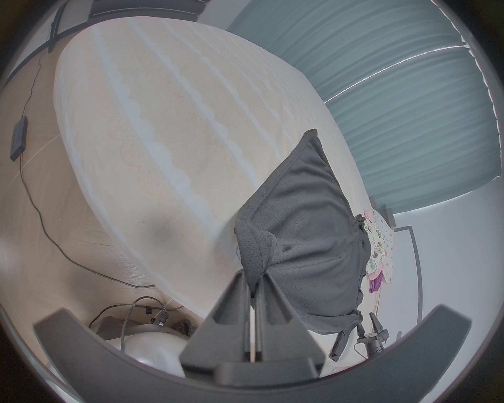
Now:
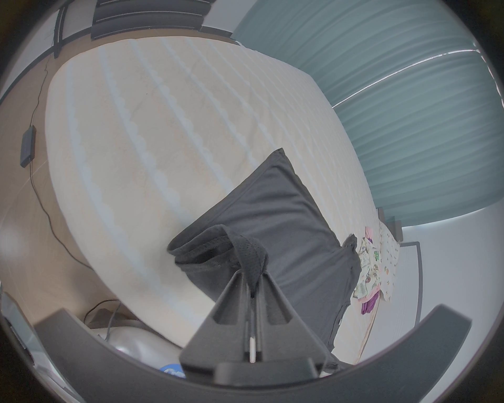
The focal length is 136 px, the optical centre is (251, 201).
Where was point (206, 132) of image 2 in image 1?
[250, 102]
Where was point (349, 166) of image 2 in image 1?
[345, 155]
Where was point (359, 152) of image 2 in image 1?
[349, 145]
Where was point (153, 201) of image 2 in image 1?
[217, 149]
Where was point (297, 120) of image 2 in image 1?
[305, 108]
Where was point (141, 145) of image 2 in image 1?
[197, 97]
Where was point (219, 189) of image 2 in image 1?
[270, 150]
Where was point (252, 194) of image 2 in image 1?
[294, 159]
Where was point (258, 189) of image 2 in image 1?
[297, 156]
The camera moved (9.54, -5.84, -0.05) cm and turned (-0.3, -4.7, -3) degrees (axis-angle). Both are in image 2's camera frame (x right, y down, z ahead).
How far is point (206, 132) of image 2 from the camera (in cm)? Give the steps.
Same point in image 1: (250, 102)
Lens distortion: too large to triangulate
Estimated depth: about 19.9 cm
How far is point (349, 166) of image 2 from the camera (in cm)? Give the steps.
Same point in image 1: (345, 155)
Lens distortion: too large to triangulate
Estimated depth: about 67.6 cm
